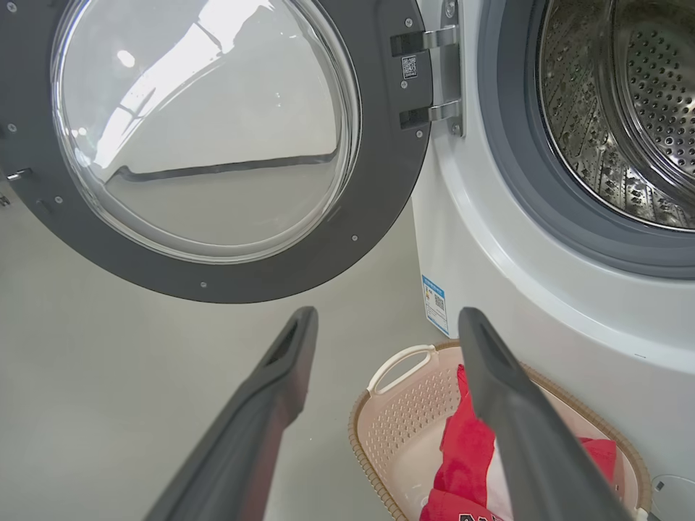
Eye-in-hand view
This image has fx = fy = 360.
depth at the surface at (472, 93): 38 centimeters
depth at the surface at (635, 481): 30 centimeters
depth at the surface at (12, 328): 99 centimeters
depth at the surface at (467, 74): 38 centimeters
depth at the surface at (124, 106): 33 centimeters
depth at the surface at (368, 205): 45 centimeters
